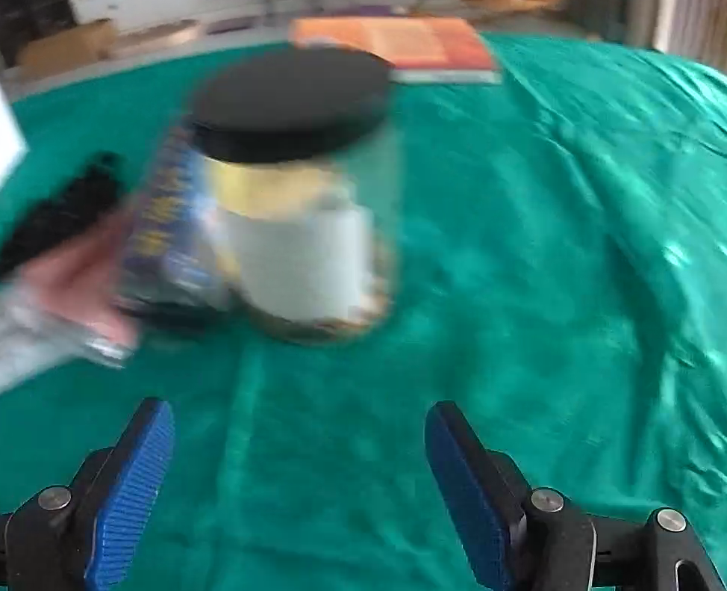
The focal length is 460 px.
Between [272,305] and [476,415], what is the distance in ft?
0.327

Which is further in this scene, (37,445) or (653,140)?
(653,140)

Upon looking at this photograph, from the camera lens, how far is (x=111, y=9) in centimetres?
224.3

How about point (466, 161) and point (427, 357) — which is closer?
point (427, 357)

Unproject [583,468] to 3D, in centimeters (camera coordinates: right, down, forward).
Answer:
(9.5, 7.1, 16.9)

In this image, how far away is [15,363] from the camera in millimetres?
191

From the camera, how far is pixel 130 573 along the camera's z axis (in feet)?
0.468

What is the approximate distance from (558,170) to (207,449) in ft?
0.945

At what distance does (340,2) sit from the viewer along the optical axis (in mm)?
2383

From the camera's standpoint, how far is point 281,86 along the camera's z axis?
0.151 metres

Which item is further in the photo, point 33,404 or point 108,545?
point 33,404

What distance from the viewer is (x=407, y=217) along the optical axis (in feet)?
0.903

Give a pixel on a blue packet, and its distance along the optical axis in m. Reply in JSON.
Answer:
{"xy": [170, 233], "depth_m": 0.184}

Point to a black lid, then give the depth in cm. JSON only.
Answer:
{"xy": [292, 101], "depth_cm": 14.3}

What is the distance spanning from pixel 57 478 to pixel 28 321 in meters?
0.091

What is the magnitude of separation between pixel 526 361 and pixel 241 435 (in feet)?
0.435

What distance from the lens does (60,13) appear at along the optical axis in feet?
7.299

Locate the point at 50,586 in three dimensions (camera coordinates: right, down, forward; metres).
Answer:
(-0.042, 0.042, 0.044)

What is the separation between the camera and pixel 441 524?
0.522ft
